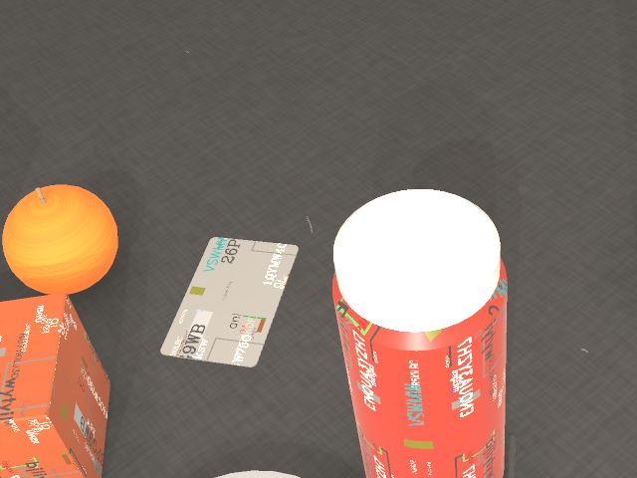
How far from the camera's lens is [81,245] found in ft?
1.671

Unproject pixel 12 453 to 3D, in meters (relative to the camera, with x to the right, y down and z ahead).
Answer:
(-0.132, 0.092, 0.414)

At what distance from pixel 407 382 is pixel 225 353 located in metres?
0.180

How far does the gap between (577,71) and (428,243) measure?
13.39 inches

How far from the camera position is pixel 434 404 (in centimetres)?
34.7

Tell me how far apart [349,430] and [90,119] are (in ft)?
1.029

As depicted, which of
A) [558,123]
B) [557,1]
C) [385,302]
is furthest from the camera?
[557,1]

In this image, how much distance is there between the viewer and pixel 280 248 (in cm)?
54.7

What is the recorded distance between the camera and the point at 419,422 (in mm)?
356

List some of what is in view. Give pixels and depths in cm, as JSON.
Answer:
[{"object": "card", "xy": [231, 302], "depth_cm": 52.3}]

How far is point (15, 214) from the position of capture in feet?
1.695

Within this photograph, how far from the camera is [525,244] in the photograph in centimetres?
52.6

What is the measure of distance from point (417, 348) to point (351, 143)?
0.296 meters

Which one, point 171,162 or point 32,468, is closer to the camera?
point 32,468

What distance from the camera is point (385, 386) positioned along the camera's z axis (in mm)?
346

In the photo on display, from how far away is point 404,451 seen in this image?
1.225 ft

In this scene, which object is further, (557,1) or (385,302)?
(557,1)

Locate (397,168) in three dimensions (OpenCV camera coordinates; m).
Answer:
(0.048, -0.043, 0.582)
